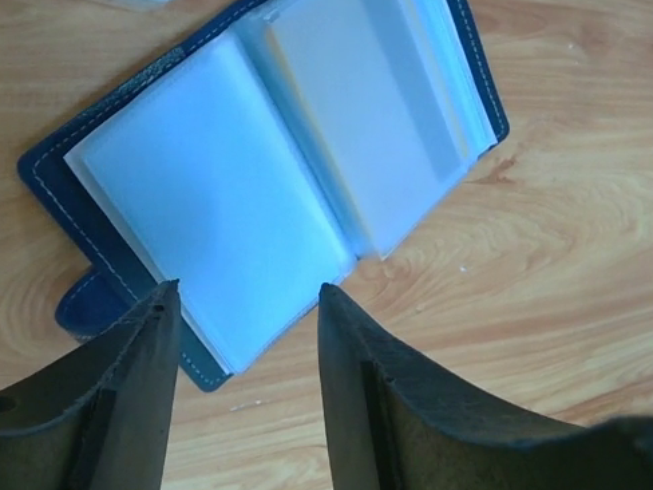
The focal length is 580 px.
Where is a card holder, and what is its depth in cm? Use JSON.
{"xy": [228, 186], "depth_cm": 17.9}
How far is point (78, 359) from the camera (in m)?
0.09
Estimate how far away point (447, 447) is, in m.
0.05
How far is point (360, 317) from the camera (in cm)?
11.7
